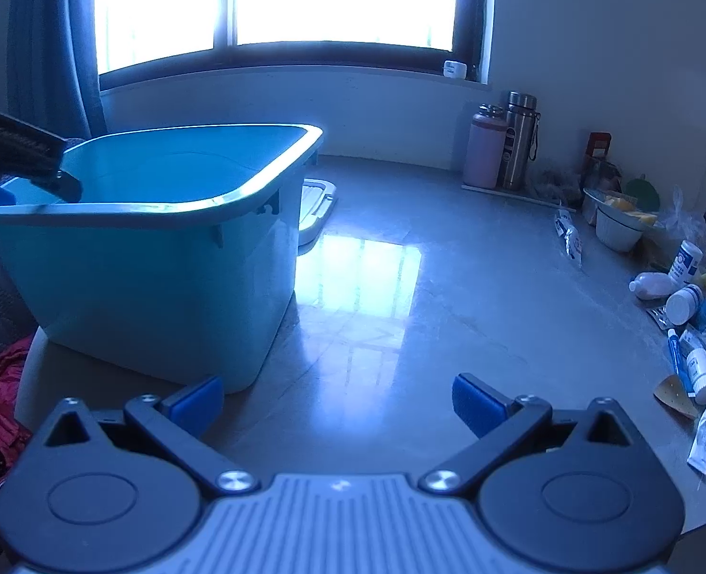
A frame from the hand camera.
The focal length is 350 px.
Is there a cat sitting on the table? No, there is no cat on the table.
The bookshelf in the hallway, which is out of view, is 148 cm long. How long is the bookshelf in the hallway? The bookshelf in the hallway is 148 cm long.
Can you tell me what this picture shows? A robot gripper faces a shiny tabletop by a window, with a big blue plastic tub on the left and bottles, a bowl and other small items along the right and back.
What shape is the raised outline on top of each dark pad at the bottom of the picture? Round, like a circle.
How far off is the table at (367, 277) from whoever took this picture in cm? 43.4
